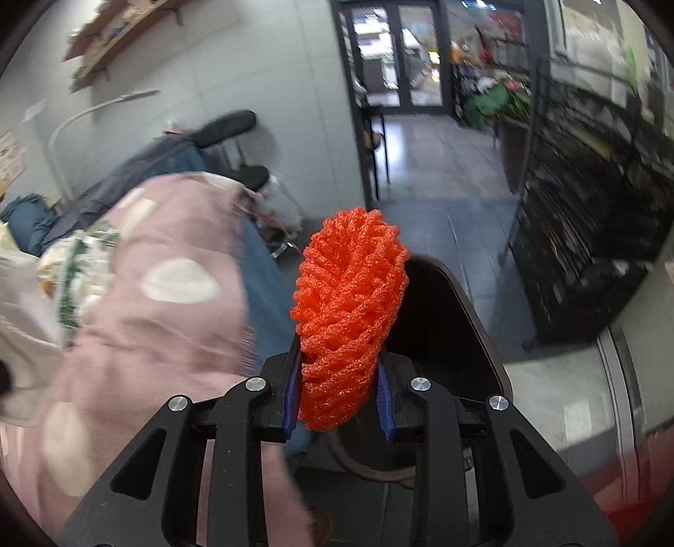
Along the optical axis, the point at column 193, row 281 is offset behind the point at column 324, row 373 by 0.106 m.
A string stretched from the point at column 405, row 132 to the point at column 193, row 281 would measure 3.359 m.
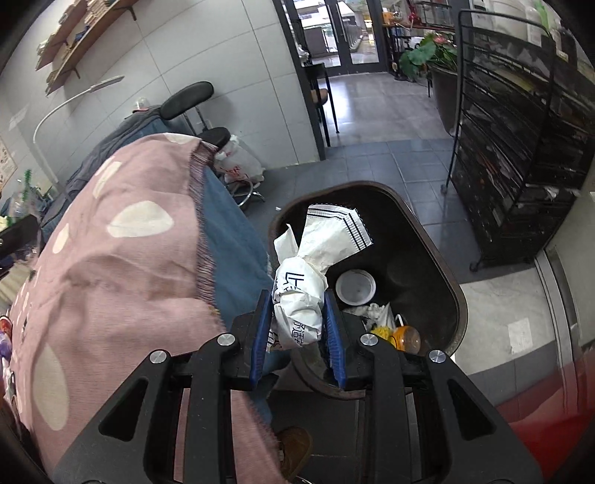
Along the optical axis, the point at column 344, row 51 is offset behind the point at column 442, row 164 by 1.766 m.
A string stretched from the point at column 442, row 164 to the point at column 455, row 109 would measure 0.636 m.
